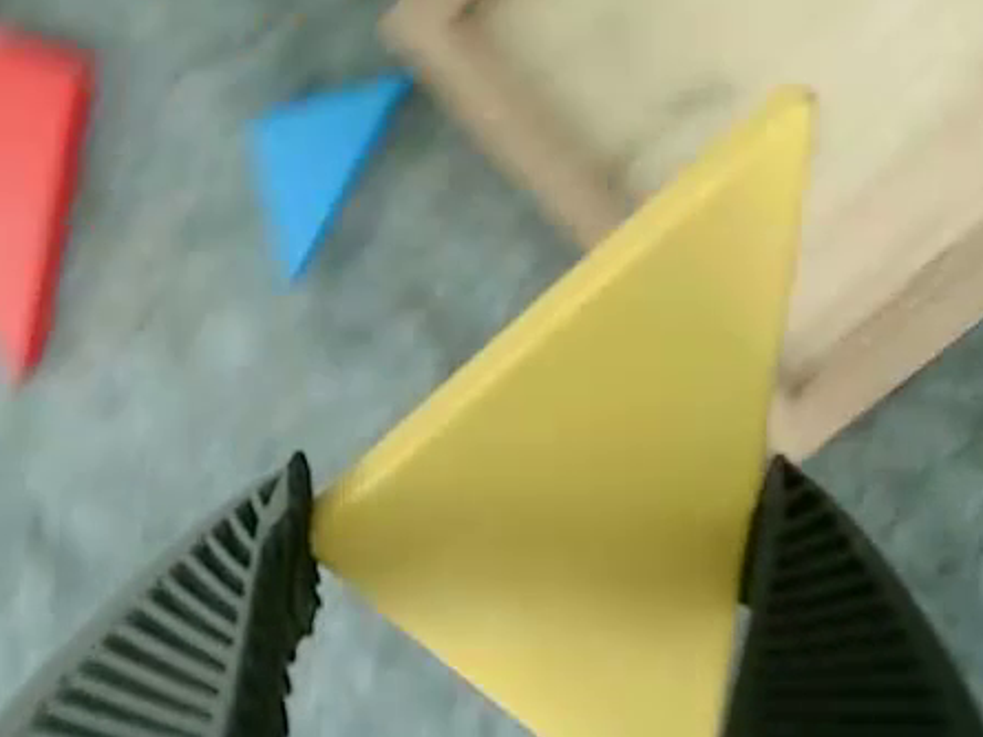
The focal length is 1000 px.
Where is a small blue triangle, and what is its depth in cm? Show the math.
Pixel: (312, 144)
Edges: (255, 122), (354, 179)
Span in pixels = √((354 − 255)² + (179 − 122)²) = 114 px
Physical span ≈ 2.2 cm
Distance from the camera = focal length × physical span ÷ span in pixels = 1000 × 2.2 ÷ 114 = 19.3 cm
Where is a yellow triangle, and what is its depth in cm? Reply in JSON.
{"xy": [544, 521], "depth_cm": 10.8}
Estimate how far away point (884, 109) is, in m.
0.175
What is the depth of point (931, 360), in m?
0.189
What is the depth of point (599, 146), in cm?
18.1
